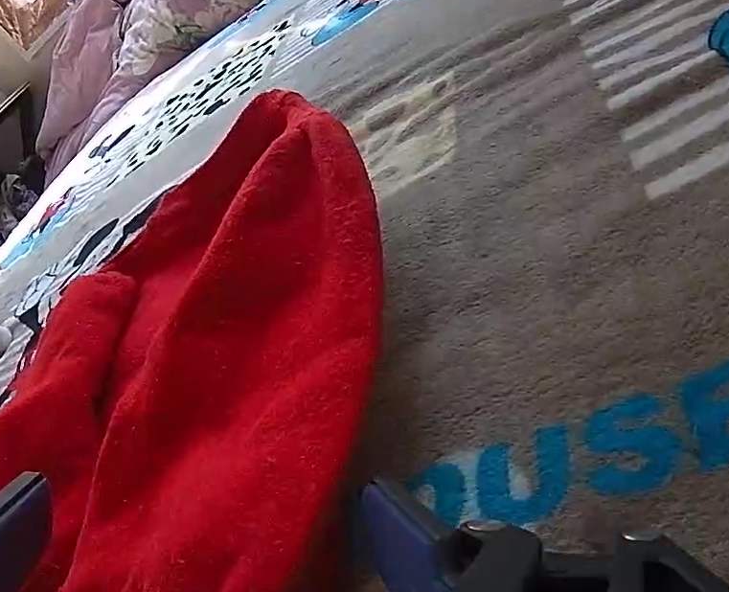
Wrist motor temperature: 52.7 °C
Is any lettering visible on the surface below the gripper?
Yes, there is lettering.
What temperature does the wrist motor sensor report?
52.7 °C
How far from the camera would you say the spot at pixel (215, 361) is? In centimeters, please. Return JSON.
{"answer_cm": 25.1}
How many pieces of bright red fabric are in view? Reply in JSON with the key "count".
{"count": 1}
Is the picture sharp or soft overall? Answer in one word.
Soft
